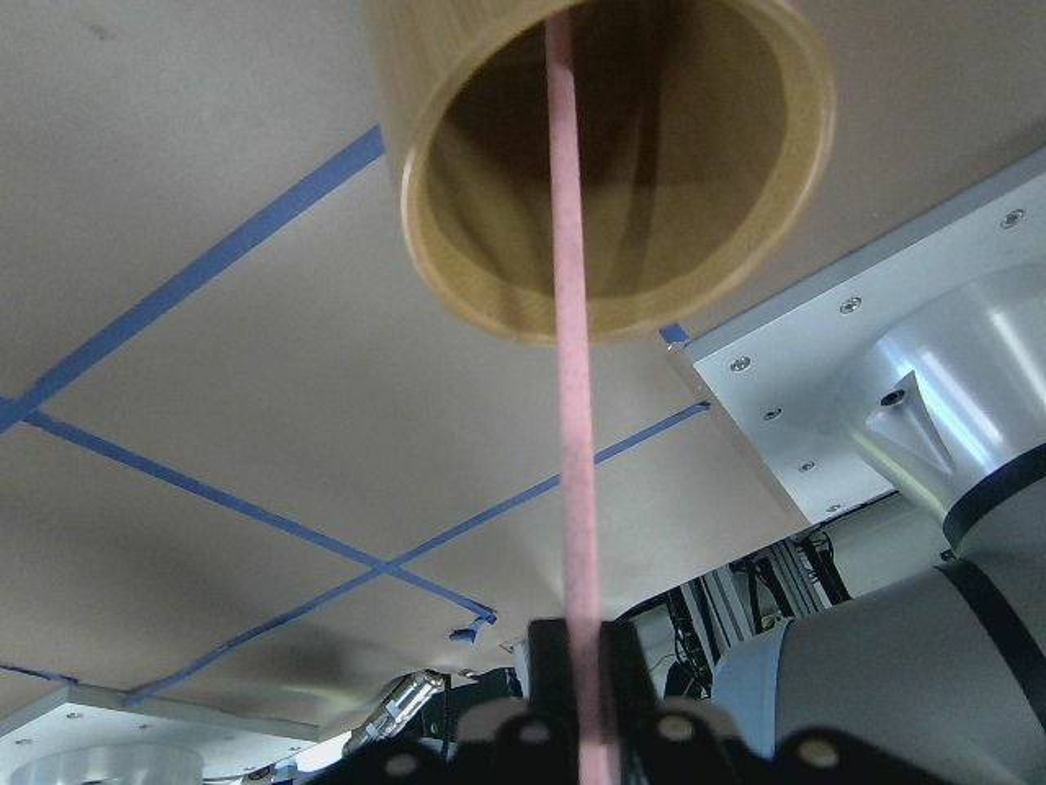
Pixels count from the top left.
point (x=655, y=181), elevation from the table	3 inches
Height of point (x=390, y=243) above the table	0 inches
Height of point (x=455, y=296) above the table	5 inches
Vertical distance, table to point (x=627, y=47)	2 inches
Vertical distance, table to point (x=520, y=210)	3 inches
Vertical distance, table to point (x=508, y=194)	3 inches
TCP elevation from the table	7 inches
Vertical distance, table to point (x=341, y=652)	0 inches
